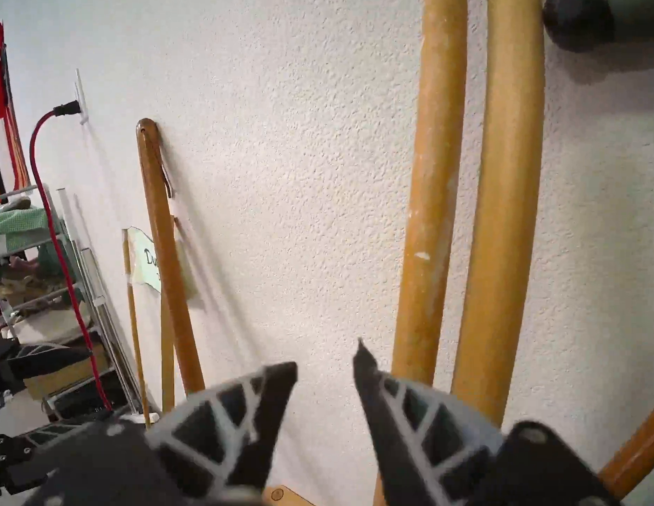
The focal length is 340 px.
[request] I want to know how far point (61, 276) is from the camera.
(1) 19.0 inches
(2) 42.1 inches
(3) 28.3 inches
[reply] 2
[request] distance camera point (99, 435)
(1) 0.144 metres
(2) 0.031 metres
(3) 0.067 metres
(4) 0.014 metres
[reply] 3
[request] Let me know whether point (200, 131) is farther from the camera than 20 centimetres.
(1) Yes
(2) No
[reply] 1
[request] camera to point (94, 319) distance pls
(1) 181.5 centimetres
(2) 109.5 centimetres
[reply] 2
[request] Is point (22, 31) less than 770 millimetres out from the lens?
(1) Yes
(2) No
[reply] 2
